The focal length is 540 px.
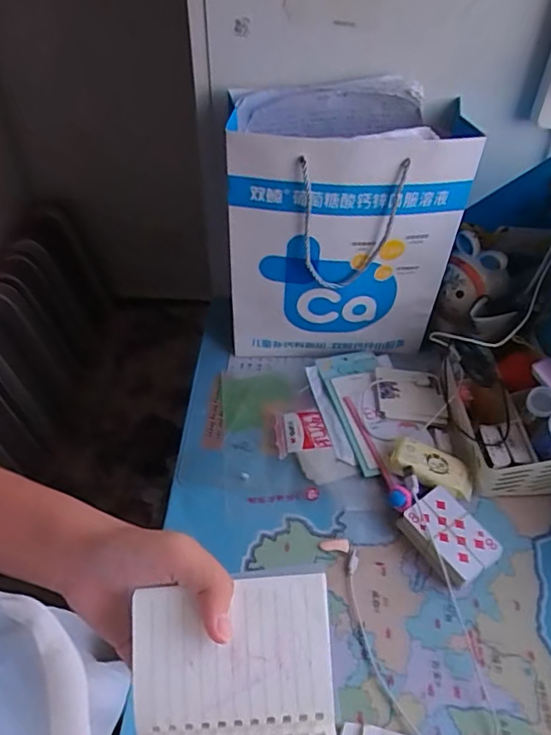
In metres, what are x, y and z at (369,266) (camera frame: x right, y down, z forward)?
(0.108, -0.117, 0.619)

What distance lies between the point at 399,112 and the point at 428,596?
1.678 feet

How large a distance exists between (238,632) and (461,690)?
0.32 m

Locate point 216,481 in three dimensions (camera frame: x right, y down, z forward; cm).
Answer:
(-6.8, 13.1, 62.7)

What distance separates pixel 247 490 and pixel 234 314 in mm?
226

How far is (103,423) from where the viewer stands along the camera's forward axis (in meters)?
1.47

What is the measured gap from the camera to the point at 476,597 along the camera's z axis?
0.55 m

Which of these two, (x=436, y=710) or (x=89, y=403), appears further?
(x=89, y=403)

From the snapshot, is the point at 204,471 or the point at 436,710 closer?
the point at 436,710

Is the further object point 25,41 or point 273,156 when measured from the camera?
point 25,41

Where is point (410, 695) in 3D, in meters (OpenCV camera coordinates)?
(0.121, 0.294, 0.492)

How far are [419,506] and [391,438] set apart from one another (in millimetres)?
97

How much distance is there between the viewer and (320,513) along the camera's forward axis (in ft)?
1.96

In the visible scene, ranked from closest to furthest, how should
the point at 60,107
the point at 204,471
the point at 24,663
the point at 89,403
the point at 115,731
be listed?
the point at 24,663
the point at 115,731
the point at 204,471
the point at 60,107
the point at 89,403

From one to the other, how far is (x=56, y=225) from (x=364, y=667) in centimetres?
131.0

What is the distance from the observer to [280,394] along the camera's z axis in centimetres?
70.2

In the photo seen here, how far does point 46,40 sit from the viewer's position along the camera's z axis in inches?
40.71

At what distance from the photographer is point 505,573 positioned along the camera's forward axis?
558 mm

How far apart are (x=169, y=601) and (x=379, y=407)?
0.43 metres

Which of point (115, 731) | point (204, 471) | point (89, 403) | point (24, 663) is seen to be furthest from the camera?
point (89, 403)

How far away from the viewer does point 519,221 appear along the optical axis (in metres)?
0.65

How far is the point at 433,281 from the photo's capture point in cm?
65.2

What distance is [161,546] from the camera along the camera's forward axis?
290mm
